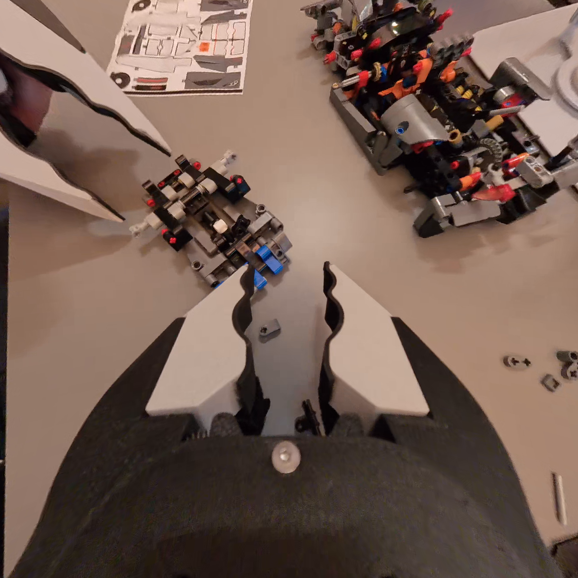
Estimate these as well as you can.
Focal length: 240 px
Q: Tell me whether the point at <344, 89> is closer to the camera than the point at <276, 50>. Yes or no?
A: Yes
Q: dist the point at <344, 89> to the point at <499, 26>? Use a full sentence.
A: The point at <499, 26> lies at a distance from the point at <344, 89> of about 19.0 centimeters.
Q: What's the camera's distance to the point at <268, 84>? Use a full sentence.
A: The point at <268, 84> is at a depth of 24.5 centimeters.
Q: the point at <382, 212> or the point at <248, 53> nearer to camera
Use a full sentence.
A: Of the two, the point at <382, 212> and the point at <248, 53>, the one nearest the camera is the point at <382, 212>.
